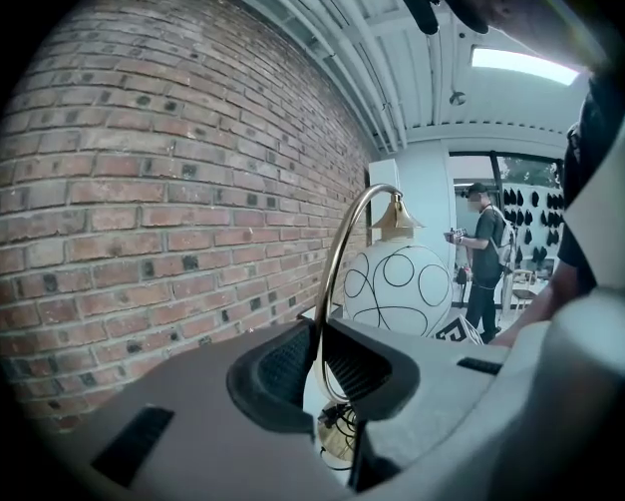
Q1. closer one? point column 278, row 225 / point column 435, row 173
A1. Point column 278, row 225.

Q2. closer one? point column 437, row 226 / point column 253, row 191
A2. Point column 253, row 191.

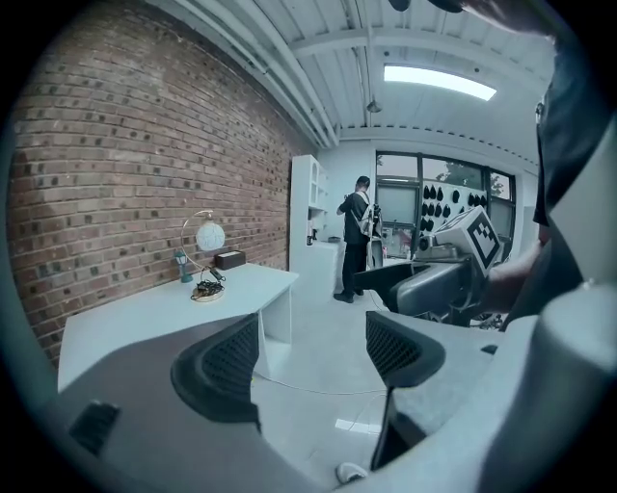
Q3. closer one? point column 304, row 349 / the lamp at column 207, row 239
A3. The lamp at column 207, row 239.

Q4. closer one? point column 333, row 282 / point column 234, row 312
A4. Point column 234, row 312.

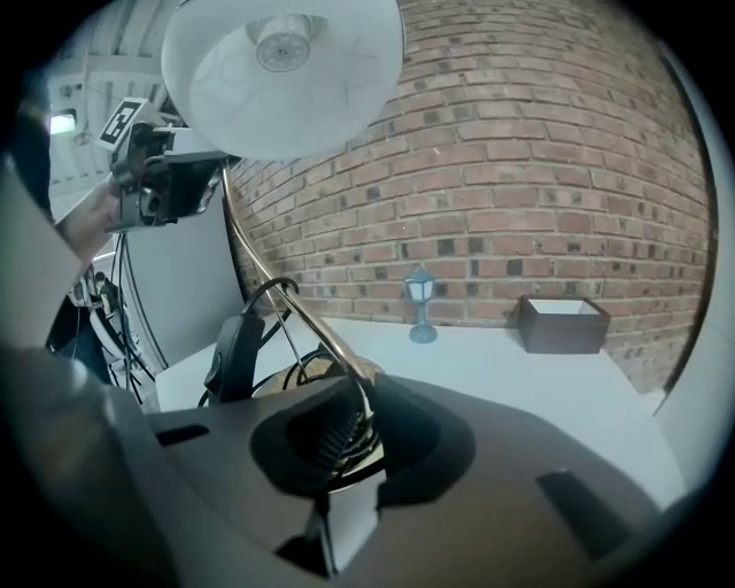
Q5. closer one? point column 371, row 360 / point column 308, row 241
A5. Point column 371, row 360.

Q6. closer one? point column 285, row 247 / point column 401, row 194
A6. Point column 401, row 194.

